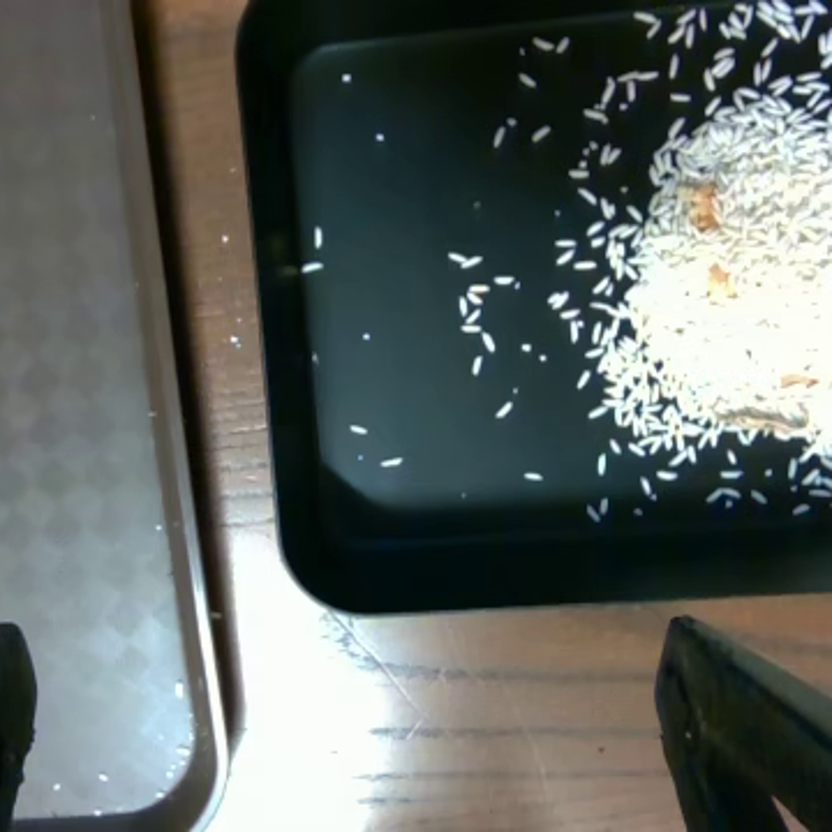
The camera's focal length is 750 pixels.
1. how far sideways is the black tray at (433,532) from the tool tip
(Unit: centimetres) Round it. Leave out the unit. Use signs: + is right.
+3
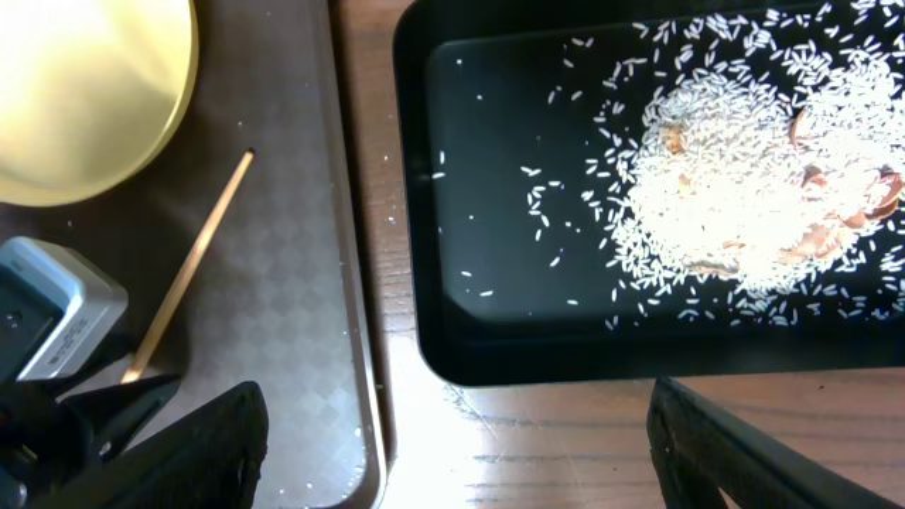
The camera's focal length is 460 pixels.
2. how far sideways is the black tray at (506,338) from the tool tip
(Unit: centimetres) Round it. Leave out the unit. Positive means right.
+3
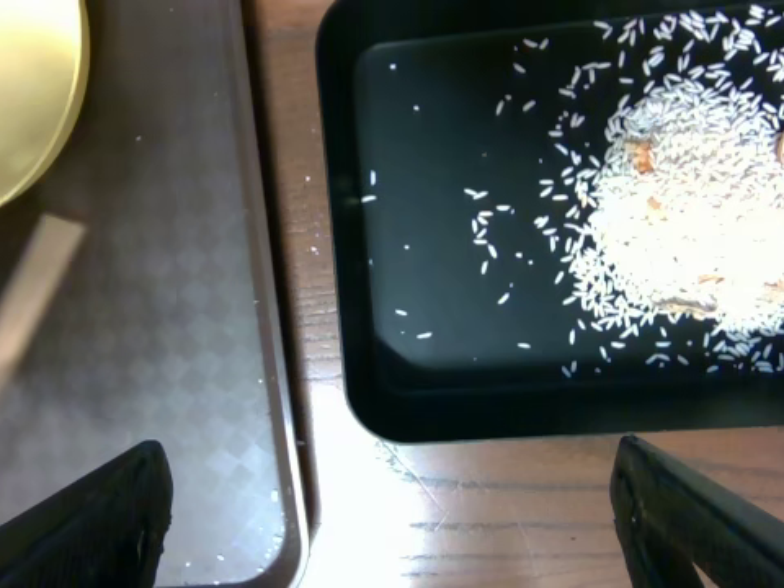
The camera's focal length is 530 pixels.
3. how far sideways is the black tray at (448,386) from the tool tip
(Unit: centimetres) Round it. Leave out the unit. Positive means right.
+3
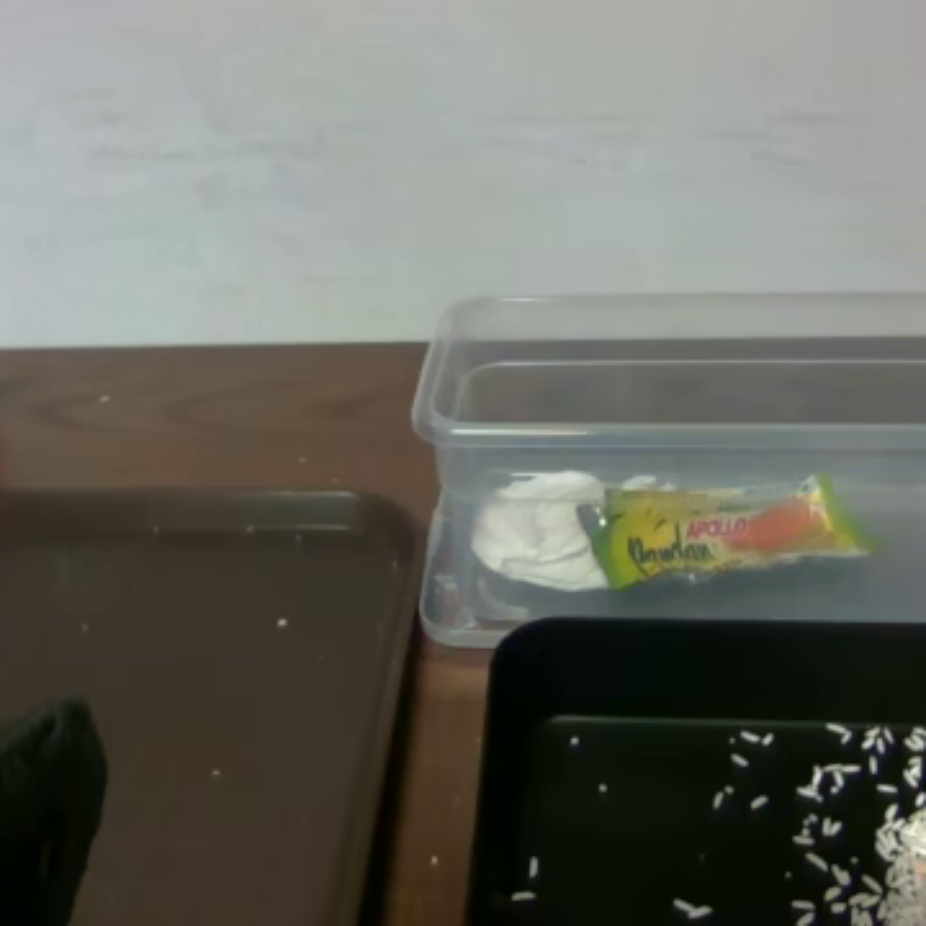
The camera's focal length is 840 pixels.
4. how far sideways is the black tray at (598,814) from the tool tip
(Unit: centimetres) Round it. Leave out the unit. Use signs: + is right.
+3
